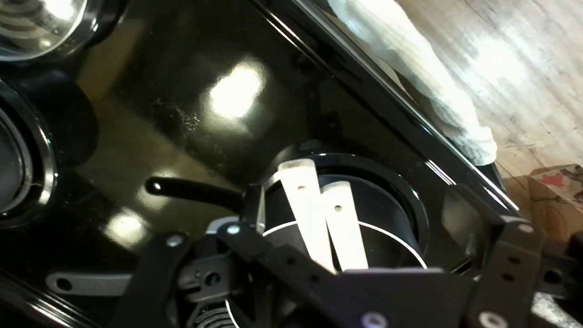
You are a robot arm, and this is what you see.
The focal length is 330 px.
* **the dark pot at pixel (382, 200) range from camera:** 34.9 cm
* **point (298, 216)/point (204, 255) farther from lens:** point (298, 216)
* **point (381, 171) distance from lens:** 37.6 cm
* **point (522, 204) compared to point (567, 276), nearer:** point (567, 276)
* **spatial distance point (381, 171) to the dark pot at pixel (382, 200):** 4.1 cm
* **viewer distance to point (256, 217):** 12.8 cm
